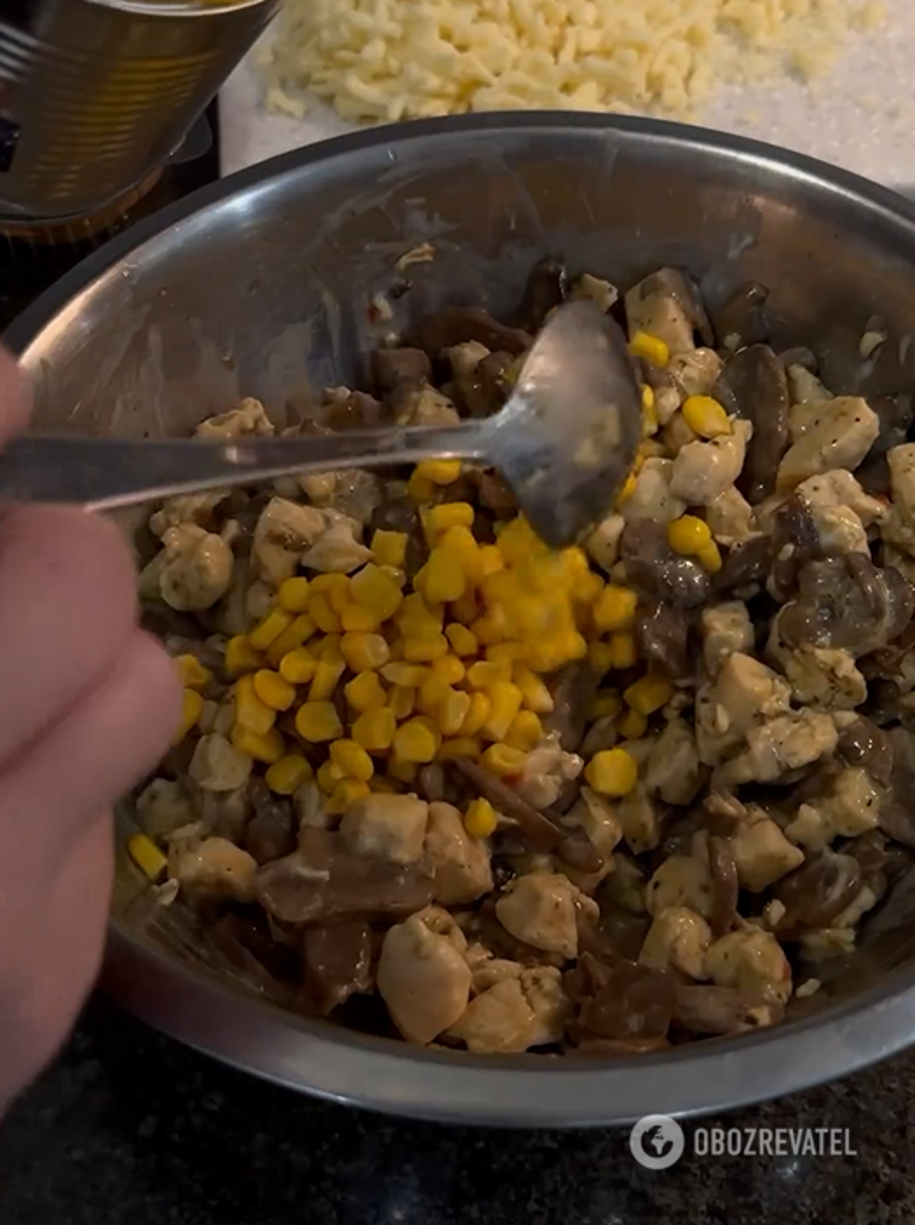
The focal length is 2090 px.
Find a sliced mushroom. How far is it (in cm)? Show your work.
Pixel: (337, 884)
Edges: (255, 879), (431, 889)
Apparent span = sqrt((431 - 255)**2 + (889 - 879)**2) = 176 px
True span ~ 4.0 cm
Distance from the camera = focal length * true span / apparent span = 2090 * 4.0 / 176 = 47.5 cm
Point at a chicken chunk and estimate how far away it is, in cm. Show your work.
Pixel: (422, 980)
Edges: (410, 917), (433, 1041)
Apparent span = sqrt((433 - 410)**2 + (1041 - 917)**2) = 126 px
True span ~ 2.8 cm
Distance from the camera = focal length * true span / apparent span = 2090 * 2.8 / 126 = 46.4 cm
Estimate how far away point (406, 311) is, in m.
0.588
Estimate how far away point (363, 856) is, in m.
0.486
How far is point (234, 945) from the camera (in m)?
0.482
